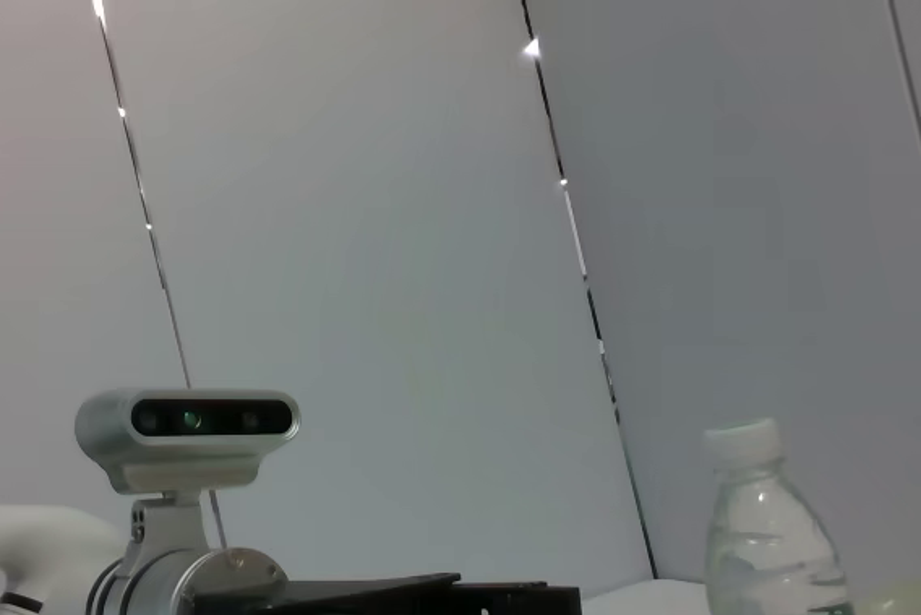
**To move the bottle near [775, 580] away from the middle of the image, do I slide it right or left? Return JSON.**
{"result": "right"}

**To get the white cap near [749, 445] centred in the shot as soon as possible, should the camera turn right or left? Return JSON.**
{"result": "right"}

